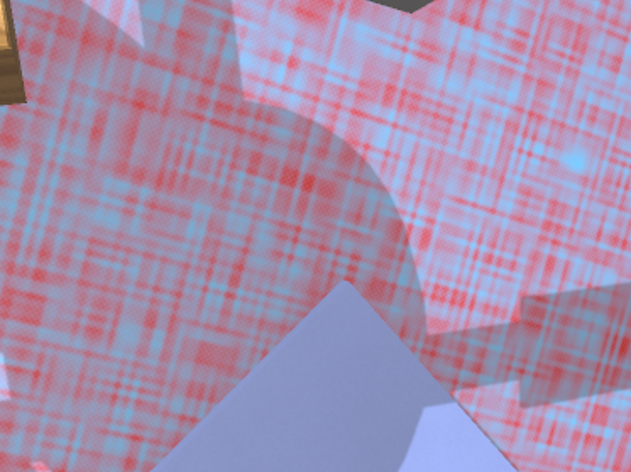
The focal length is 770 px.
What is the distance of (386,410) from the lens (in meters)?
0.15

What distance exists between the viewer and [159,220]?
0.471ft

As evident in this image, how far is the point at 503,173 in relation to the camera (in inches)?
6.55

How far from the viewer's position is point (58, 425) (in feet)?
0.45

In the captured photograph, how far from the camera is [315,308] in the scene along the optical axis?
0.15 metres

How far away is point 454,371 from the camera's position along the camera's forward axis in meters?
0.16

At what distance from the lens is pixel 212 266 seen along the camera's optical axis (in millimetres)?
147

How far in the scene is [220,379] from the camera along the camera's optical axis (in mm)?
148

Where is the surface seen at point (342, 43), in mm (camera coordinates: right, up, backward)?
(5, 37, -154)

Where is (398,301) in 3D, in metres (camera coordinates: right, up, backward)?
(0.017, -0.014, -0.160)

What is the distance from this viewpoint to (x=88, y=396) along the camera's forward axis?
140mm

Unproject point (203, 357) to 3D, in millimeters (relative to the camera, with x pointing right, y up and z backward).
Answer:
(-21, -23, -147)
